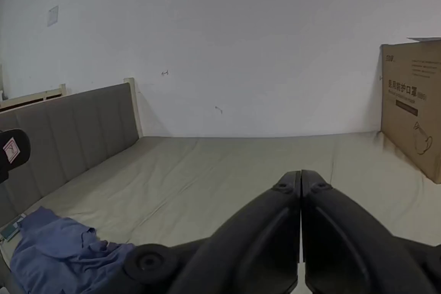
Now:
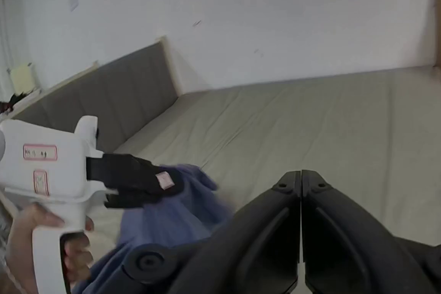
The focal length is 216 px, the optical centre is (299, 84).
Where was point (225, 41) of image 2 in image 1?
[188, 94]
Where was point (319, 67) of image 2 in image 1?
[272, 128]
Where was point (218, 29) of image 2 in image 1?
[184, 82]
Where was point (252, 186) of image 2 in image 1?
[205, 227]
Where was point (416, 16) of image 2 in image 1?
[363, 87]
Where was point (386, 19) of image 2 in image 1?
[336, 89]
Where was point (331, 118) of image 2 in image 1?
[278, 176]
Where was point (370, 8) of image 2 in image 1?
[323, 78]
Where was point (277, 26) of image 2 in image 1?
[238, 88]
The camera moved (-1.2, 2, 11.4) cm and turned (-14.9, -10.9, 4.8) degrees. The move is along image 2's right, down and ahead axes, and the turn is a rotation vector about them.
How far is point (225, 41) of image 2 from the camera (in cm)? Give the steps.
In image 1: (188, 94)
Lens distortion: too large to triangulate
Depth by eye ≈ 111.8 cm
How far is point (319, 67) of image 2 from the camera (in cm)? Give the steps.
In image 1: (272, 128)
Lens distortion: small
Without the rotation = (272, 128) rotated by (14.9, 10.9, -4.8) degrees = (315, 71)
Parallax in x = 315 − 319 = -4 px, too small to triangulate
Depth by eye ≈ 110.0 cm
